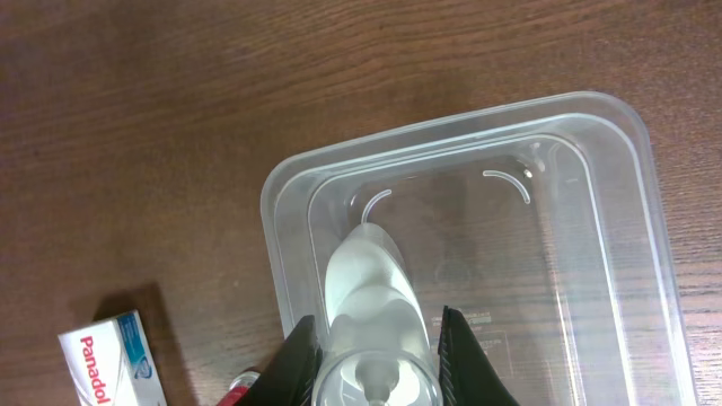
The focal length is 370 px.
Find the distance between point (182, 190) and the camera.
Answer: Close to 26.4 centimetres.
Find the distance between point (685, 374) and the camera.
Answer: Close to 20.1 centimetres.
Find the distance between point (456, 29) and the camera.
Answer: Close to 21.8 centimetres.
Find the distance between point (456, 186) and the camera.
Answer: Close to 22.2 centimetres.
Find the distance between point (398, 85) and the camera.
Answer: Close to 22.7 centimetres.
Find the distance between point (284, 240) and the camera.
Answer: Close to 14.4 centimetres.
